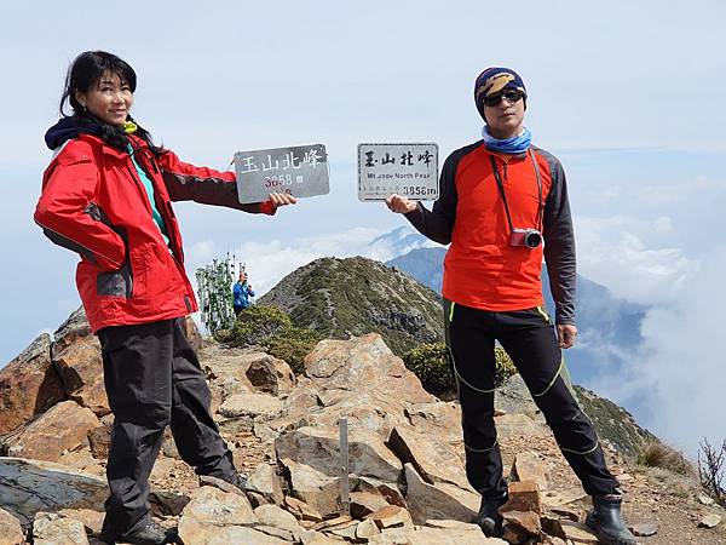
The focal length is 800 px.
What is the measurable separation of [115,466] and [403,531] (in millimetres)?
1793

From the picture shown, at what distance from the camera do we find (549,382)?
5.14 metres

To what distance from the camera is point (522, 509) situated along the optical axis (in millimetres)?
5461

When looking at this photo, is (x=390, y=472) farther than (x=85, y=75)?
Yes

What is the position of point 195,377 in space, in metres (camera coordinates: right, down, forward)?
(-1.11, 0.69, 5.33)

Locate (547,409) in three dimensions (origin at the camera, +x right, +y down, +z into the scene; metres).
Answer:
(1.20, 0.89, 5.23)

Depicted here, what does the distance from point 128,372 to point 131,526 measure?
3.08 ft

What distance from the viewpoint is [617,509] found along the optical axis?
5.35 m

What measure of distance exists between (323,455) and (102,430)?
9.33 feet

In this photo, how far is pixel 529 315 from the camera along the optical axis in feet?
16.6

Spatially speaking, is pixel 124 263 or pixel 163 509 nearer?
pixel 124 263

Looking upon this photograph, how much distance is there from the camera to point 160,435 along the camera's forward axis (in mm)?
4969

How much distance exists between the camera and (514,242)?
500 centimetres

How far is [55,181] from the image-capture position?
4465 millimetres

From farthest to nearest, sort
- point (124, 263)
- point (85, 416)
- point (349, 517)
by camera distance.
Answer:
point (85, 416)
point (349, 517)
point (124, 263)

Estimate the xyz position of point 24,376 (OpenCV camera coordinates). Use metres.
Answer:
(-3.92, 1.20, 9.31)

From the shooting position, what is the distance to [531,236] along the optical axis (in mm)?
5004

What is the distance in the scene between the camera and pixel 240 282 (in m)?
23.6

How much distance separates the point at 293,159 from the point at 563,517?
3274 mm

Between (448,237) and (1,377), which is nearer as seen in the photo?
(448,237)

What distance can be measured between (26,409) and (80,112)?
5517mm

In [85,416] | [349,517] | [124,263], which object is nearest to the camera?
[124,263]

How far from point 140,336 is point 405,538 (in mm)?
1994
